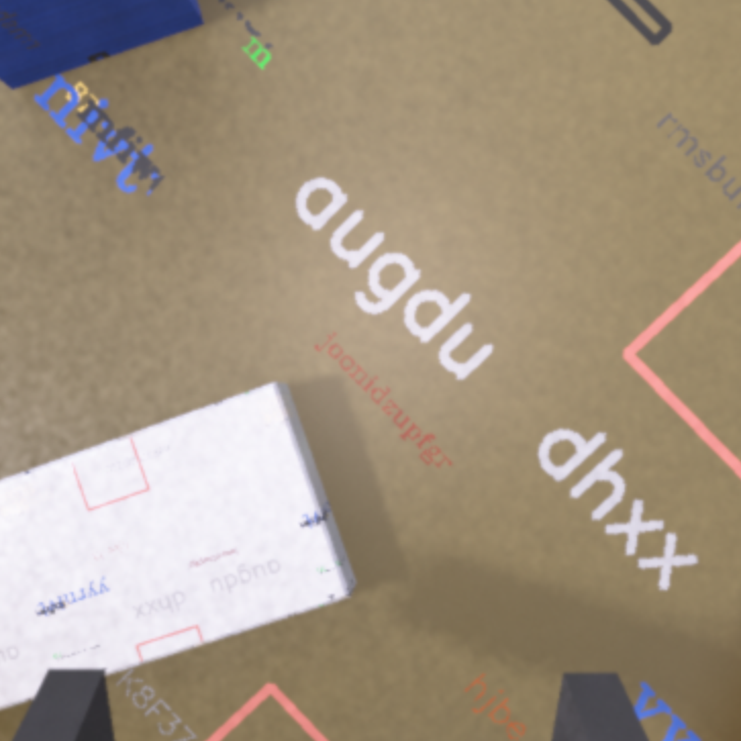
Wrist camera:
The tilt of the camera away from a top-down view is 5 degrees.
